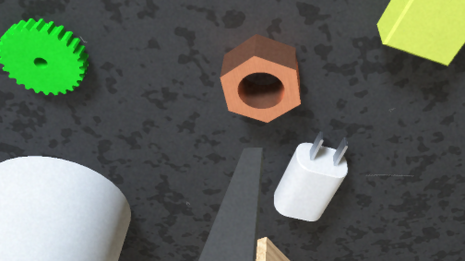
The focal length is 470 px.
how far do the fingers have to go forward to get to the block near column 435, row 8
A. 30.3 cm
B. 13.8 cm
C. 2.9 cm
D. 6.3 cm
D
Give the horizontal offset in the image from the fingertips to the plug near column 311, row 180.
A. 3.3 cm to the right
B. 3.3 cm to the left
B
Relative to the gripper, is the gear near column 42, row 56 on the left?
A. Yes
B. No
A
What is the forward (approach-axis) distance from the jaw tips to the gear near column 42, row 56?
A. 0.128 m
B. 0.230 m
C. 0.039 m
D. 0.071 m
D
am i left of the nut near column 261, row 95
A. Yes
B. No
B
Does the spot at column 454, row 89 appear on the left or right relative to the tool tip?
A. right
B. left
A
